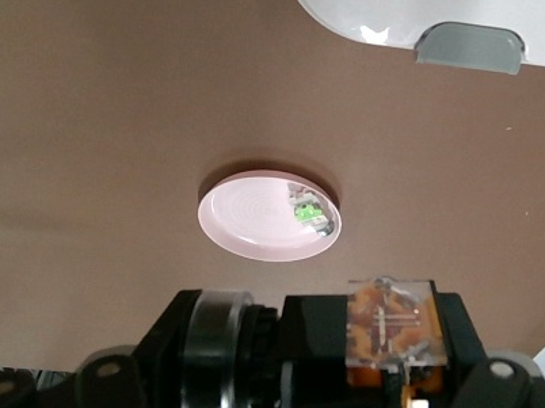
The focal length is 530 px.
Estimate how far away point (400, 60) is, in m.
0.513
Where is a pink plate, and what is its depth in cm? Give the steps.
Pixel: (267, 216)
Edges: (198, 216), (339, 216)
Apparent size = 339 - 198 = 141 px
True size ~ 18.1 cm
Depth = focal length * true size / apparent size = 530 * 18.1 / 141 = 68.0 cm
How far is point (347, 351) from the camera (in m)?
0.119
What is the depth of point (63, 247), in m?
0.755
